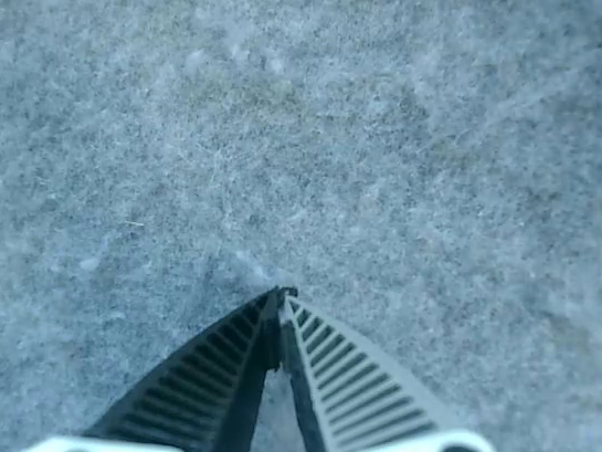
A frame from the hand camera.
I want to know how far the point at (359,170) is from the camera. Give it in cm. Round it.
The camera is 14 centimeters from the point at (359,170).

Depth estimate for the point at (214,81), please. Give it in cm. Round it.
Roughly 15 centimeters.

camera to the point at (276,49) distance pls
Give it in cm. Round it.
The camera is 14 centimeters from the point at (276,49).

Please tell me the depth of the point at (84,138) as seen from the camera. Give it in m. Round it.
Depth: 0.15 meters.

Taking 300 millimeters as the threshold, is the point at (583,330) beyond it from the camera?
no

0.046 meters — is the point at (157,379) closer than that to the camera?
no

